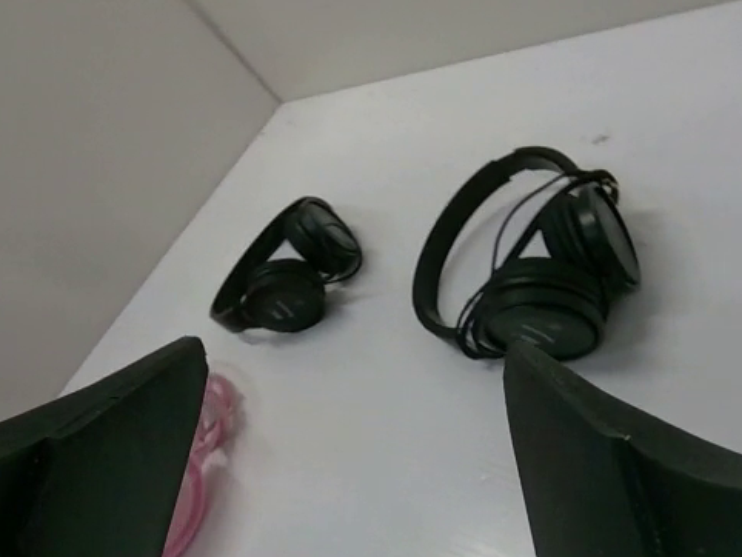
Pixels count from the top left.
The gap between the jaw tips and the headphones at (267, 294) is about 355 mm.
